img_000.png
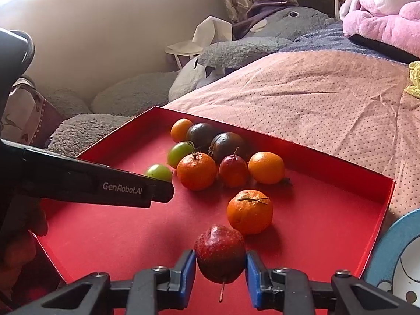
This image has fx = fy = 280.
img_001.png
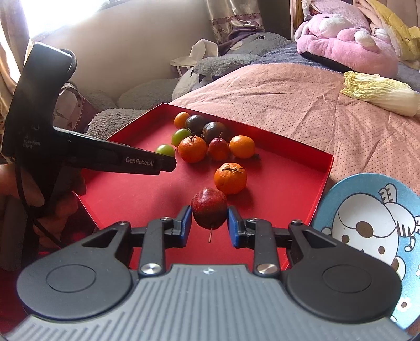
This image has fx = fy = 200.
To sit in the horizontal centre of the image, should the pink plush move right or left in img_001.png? left
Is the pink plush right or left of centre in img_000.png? right
